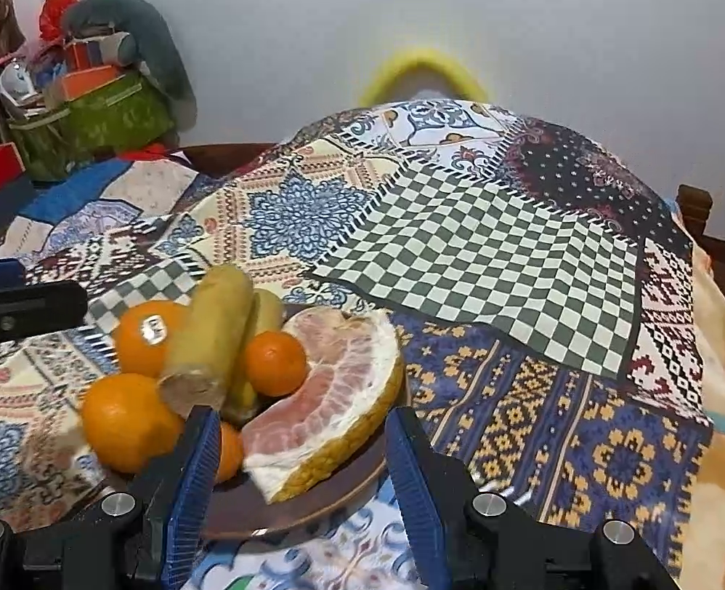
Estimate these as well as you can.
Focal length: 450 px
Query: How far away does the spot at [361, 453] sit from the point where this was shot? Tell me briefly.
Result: Approximately 22.5 centimetres.
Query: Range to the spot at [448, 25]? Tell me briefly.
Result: Depth: 112.8 centimetres.
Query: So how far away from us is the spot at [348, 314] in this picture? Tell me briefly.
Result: Looks like 32.1 centimetres.
